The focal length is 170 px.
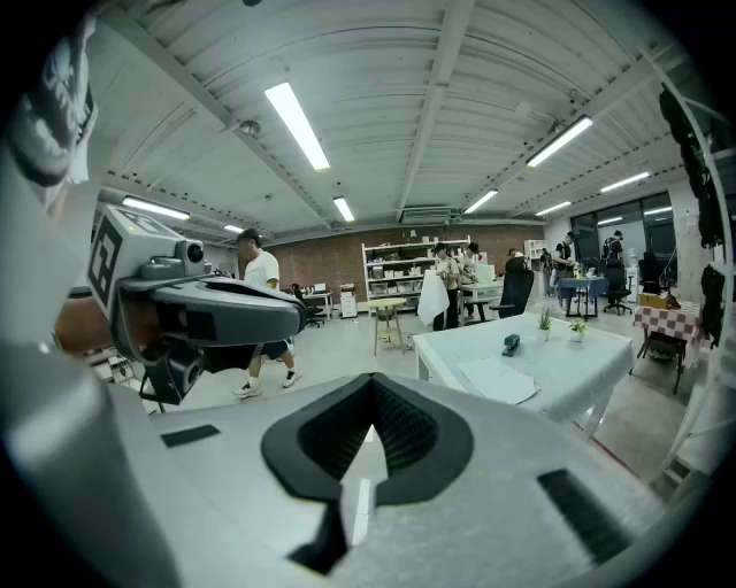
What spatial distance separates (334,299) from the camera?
194.95 inches

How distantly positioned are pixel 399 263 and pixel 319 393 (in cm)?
466.2

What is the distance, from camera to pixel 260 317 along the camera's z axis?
0.096 meters

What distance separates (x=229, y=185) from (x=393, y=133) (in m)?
2.807

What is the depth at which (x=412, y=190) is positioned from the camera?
3.460 metres

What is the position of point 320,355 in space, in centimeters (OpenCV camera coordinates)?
(-75.0, 101.2, 247.8)

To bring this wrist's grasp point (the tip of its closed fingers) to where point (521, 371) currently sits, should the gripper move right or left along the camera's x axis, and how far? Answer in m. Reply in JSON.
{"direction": "right", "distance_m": 0.452}

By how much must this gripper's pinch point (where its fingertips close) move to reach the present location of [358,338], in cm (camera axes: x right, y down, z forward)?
(-20.3, 85.5, 299.8)

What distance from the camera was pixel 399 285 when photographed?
458.7 cm

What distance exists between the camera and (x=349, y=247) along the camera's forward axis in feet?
16.341

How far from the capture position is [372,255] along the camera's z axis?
15.662 feet

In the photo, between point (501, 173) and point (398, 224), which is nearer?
point (501, 173)

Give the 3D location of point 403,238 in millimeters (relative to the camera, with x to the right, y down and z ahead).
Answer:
(969, -1473, 4864)

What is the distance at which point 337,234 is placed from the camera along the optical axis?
5.004m

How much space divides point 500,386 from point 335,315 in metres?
4.739

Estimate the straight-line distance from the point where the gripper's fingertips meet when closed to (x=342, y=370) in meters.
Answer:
2.127

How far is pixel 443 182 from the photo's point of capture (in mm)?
3103

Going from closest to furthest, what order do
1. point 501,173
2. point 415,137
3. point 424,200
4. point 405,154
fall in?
1. point 415,137
2. point 405,154
3. point 501,173
4. point 424,200

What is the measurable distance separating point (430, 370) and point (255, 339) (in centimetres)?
59.0

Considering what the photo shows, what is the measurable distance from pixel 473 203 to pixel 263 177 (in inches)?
173.23

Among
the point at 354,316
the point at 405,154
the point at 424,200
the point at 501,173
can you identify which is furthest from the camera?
the point at 354,316

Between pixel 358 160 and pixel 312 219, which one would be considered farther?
pixel 312 219

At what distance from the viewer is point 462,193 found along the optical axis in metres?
3.578

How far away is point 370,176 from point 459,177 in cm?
178.6

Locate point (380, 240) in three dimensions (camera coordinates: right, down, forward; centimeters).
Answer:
(30.2, -141.0, 492.1)

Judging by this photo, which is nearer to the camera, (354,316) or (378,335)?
(378,335)

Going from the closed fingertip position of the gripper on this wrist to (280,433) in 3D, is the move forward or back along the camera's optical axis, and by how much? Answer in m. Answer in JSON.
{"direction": "back", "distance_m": 0.063}
